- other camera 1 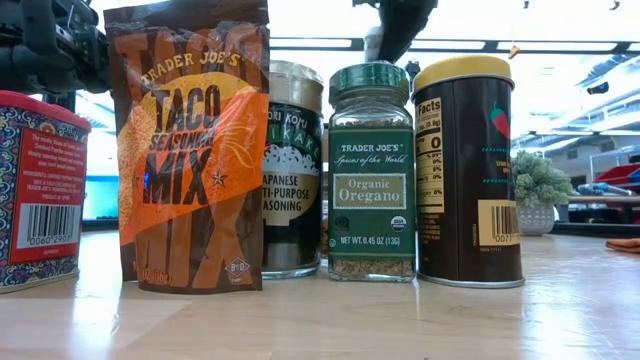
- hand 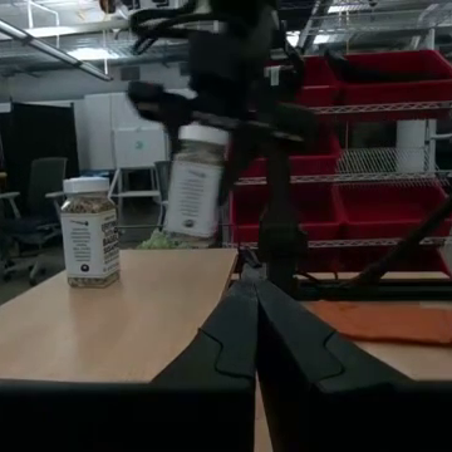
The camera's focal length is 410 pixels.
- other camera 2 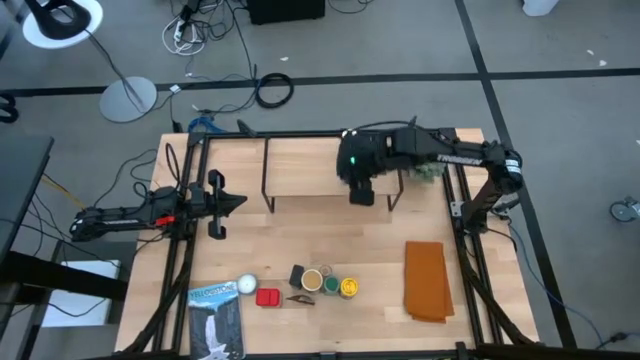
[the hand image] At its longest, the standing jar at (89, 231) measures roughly one hundred six millimetres.
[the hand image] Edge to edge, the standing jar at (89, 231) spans fifty-two millimetres.
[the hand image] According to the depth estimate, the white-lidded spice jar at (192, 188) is three hundred sixty-two millimetres from the camera.
